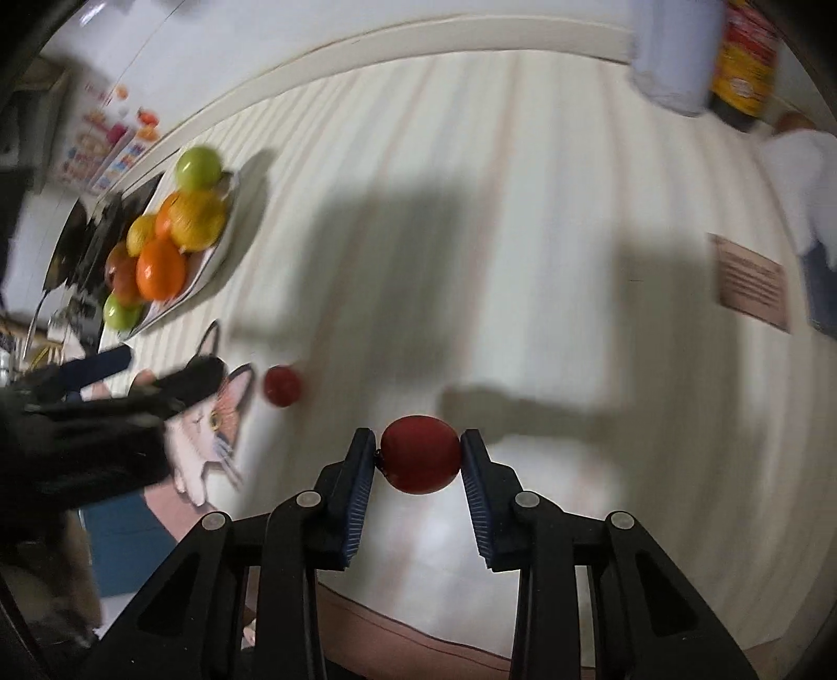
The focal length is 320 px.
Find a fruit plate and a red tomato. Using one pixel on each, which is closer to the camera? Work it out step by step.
Fruit plate: pixel (210, 258), depth ≈ 20.9 cm
Red tomato: pixel (419, 447), depth ≈ 10.8 cm
Compare the depths: 10.8 < 20.9
Closer to the camera: red tomato
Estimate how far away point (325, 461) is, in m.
0.177
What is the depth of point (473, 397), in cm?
15.8
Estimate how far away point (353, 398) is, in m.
0.178
